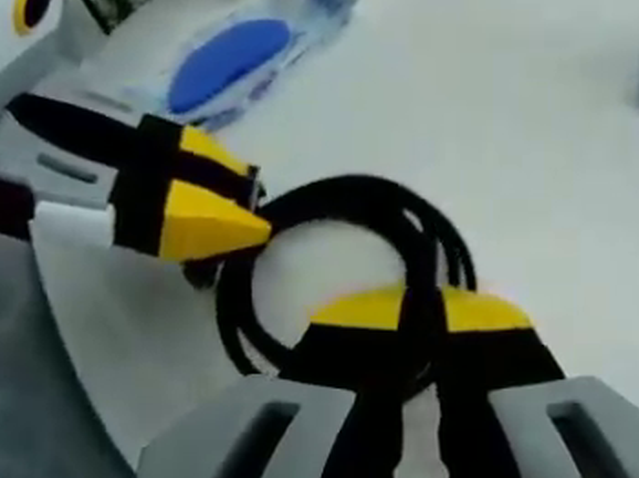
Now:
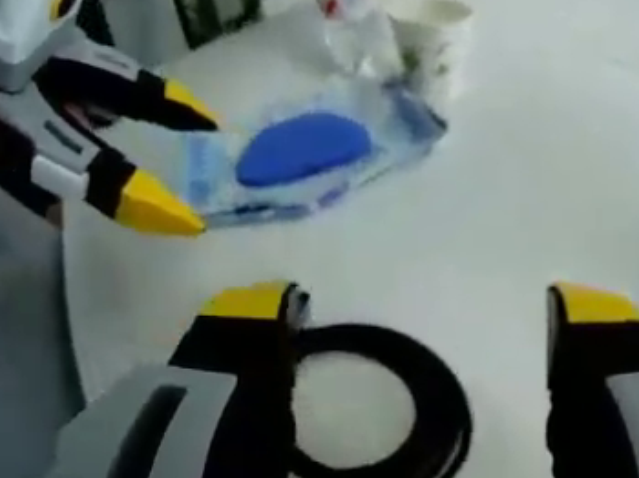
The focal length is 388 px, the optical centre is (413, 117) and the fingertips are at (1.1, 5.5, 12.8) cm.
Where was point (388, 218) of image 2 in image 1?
[321, 86]
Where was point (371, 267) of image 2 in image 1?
[315, 132]
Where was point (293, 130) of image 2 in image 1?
[214, 47]
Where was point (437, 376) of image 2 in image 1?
[411, 213]
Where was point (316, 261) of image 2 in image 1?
[260, 147]
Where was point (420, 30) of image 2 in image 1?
out of view
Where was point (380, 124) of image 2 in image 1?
[296, 14]
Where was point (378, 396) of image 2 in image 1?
[358, 259]
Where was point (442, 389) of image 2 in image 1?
[421, 225]
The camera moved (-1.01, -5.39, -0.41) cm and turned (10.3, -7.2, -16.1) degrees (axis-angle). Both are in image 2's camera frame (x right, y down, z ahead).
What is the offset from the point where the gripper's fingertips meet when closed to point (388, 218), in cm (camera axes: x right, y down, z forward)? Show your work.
Same point in image 1: (321, 86)
Lens distortion: small
Corrected for the turn = (321, 86) rotated by (-10.3, 7.2, 16.1) degrees = (373, 138)
Parallax in y = 138 - 218 = -80 px
Pixels from centre = 138 - 117 = 21 px
Depth = (focal length * move down - pixels from centre * move ahead) / parallax = (388 * (-5.39) - 21 * (-0.41)) / (-80) = (-2091.32 - (-8.61)) / (-80) = -2082.71 / (-80) = 26.0 cm
Right of the camera ~ -1.8 cm
Down from the camera ~ 6.9 cm
Offset = (right, down, depth) - fingertips = (-1.8, 6.9, 26.0) - (1.1, 5.5, 12.8) = (-2.9, 1.4, 13.2) cm
Between the fingers? no
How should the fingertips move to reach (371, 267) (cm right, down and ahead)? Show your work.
Same point in image 1: (315, 132)
Lens distortion: too large to triangulate
Estimated depth ~ 21.9 cm
Right of the camera ~ -2.5 cm
Down from the camera ~ 9.0 cm
Offset = (right, down, depth) - fingertips = (-2.5, 9.0, 21.9) - (1.1, 5.5, 12.8) = (-3.6, 3.5, 9.1) cm
Between the fingers? no
